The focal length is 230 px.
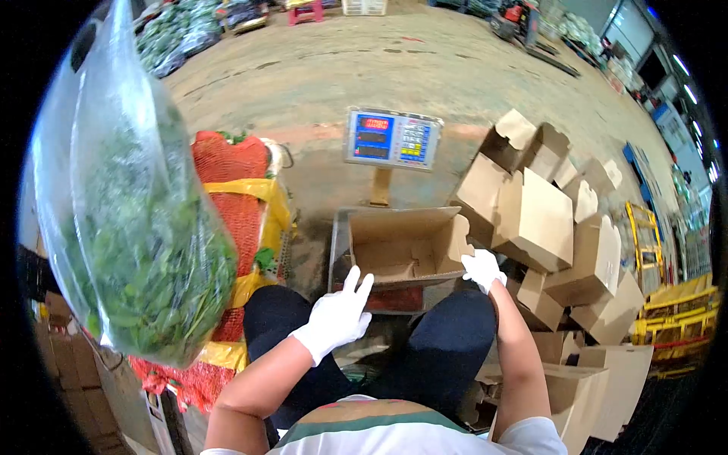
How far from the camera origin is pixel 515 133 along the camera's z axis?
0.687 metres

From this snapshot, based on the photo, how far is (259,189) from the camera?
0.440 meters

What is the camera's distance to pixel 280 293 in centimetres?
36.6

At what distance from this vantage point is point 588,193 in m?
0.625

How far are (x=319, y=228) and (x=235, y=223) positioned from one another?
0.430 metres

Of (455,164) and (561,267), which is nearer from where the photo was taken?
(561,267)

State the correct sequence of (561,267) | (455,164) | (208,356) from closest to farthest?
1. (208,356)
2. (561,267)
3. (455,164)

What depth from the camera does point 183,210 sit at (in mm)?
244

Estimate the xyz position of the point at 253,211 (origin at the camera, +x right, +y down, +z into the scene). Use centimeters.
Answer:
(-22.8, -4.1, 40.8)

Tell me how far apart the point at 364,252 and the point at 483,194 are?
443 mm

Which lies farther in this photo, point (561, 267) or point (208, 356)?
point (561, 267)

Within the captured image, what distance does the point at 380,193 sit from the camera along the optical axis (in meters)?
0.775

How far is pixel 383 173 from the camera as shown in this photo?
0.733m

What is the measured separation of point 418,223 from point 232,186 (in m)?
0.455

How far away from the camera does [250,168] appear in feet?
1.409

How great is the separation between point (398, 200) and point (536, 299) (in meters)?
0.612

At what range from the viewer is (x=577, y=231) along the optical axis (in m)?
0.582

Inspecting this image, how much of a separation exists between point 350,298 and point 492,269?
0.283 m

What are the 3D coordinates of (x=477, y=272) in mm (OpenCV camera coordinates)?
(212, 79, 429)

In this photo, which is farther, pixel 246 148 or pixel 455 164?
pixel 455 164

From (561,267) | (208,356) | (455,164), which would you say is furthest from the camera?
(455,164)

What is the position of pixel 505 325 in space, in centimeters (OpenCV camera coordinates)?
(23.3, 15.9, 33.1)

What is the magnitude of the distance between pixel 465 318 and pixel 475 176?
1.661 feet
